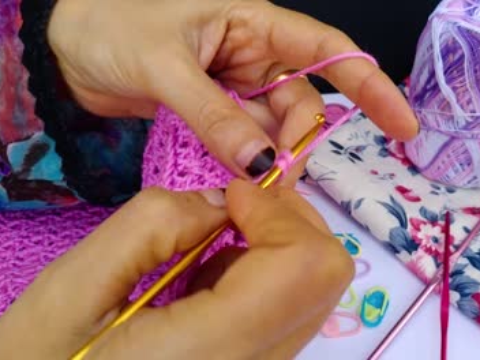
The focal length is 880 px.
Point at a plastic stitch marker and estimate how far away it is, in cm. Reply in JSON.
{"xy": [336, 325], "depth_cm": 45.7}
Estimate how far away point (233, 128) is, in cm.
36.0
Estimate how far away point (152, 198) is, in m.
0.327
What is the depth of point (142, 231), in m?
0.321
